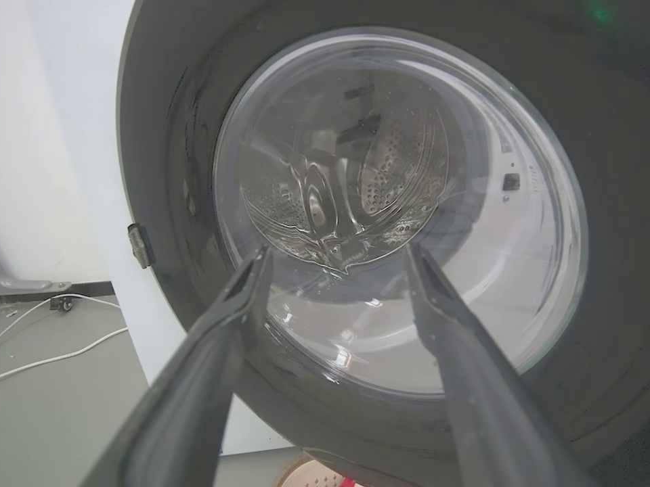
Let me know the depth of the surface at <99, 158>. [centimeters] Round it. 35
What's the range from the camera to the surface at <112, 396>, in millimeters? 751
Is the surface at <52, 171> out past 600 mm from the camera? yes
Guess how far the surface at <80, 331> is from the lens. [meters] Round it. 0.95
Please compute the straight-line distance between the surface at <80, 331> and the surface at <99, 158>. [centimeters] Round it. 82
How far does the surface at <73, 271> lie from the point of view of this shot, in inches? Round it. 41
